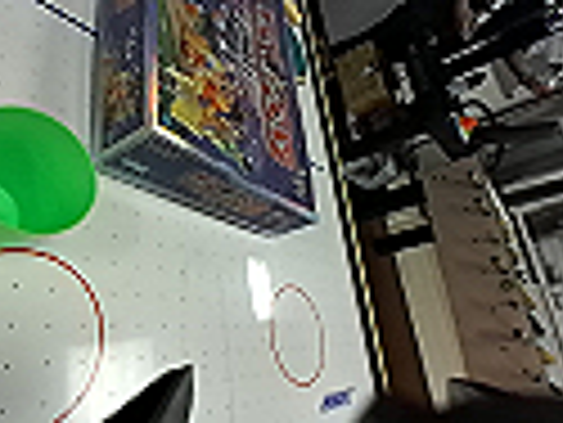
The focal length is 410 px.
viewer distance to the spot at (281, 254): 0.55m.
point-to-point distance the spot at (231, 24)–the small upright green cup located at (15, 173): 0.32m.
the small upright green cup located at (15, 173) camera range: 0.27m.
